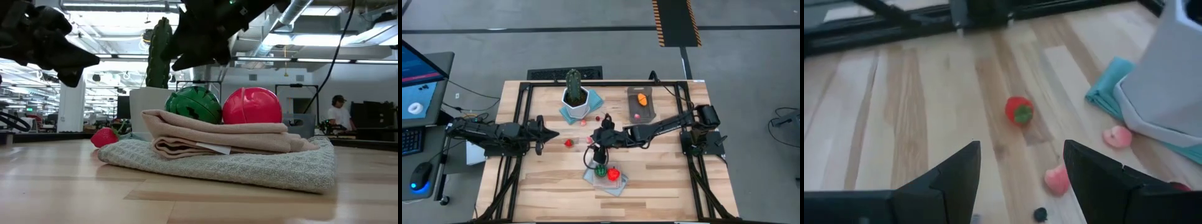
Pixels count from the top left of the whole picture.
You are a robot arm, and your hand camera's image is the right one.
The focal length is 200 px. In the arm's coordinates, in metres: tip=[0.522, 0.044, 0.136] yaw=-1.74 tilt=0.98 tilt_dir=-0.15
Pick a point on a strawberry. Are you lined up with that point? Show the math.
Strawberry: pixel (1019, 111)
Going straight down, the gripper lands at: (1016, 204)
Offset right in the picture ~ 0.005 m
Offset up in the picture ~ 0.106 m
Picture right, in the arm's axes = (cos(yaw), sin(yaw)) = (cos(-1.74), sin(-1.74)) = (-0.168, -0.986)
Picture up, in the arm's axes = (-sin(yaw), cos(yaw)) = (0.986, -0.168)
Move = offset right * picture right + offset up * picture up = 0.005 * (-0.168, -0.986) + 0.106 * (0.986, -0.168) = (0.104, -0.023) m
Target = tip + move = (0.522, 0.044) + (0.104, -0.023) = (0.626, 0.021) m
Length of the move = sqrt(0.104**2 + (-0.023)**2) = 0.107 m
Lined up (within 0.02 m)? 0.107 >= 0.02, so no
